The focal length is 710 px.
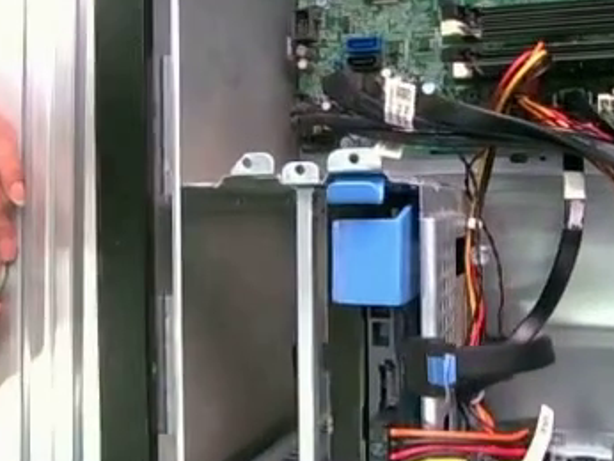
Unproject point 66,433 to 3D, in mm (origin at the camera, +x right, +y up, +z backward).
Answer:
(-149, -127, -456)

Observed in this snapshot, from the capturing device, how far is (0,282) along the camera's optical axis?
1.519 ft

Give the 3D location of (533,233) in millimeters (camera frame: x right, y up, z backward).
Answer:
(114, -1, -346)

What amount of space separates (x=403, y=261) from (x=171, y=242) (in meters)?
0.074

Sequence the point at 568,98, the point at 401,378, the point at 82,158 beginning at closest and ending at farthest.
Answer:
the point at 401,378 < the point at 568,98 < the point at 82,158

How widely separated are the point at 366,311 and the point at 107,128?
0.100 m

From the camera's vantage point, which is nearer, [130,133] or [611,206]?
[130,133]

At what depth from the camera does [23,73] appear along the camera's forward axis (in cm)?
45.9

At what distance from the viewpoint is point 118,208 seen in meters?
0.227

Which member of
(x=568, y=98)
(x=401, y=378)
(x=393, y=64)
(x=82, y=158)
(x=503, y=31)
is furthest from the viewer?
(x=82, y=158)

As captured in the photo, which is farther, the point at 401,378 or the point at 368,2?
the point at 368,2

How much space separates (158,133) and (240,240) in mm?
98

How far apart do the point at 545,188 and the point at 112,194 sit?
213 mm

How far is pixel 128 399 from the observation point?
0.228 m

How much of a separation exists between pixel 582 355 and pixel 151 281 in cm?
22.1

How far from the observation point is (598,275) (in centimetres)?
33.5

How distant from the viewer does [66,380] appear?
1.493 ft

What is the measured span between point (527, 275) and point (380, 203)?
0.156 m

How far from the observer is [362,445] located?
22.3cm

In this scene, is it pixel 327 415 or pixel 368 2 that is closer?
pixel 327 415

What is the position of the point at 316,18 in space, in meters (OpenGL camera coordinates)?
(0.005, 0.109, -0.361)

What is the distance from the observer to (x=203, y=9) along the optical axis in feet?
0.938

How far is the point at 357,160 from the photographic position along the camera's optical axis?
218 mm
